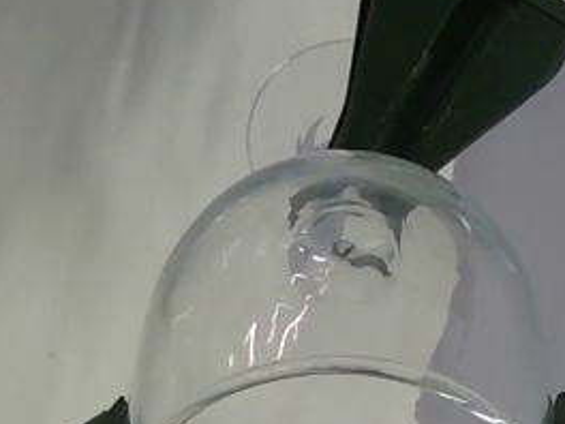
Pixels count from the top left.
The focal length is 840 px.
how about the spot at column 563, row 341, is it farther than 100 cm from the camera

no

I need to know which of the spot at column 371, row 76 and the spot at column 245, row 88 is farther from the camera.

spot at column 245, row 88

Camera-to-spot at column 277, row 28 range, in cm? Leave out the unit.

46.5

